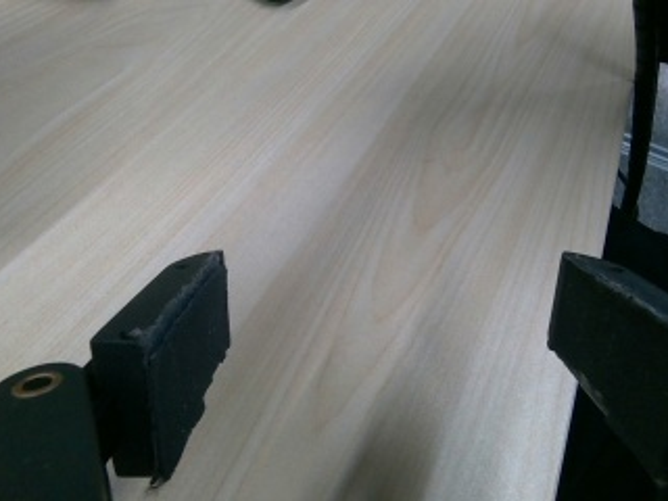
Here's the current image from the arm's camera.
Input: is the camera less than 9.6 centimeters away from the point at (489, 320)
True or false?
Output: false
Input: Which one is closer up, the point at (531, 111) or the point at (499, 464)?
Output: Closer: the point at (499, 464)
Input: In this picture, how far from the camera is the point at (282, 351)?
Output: That's 14.8 centimeters.
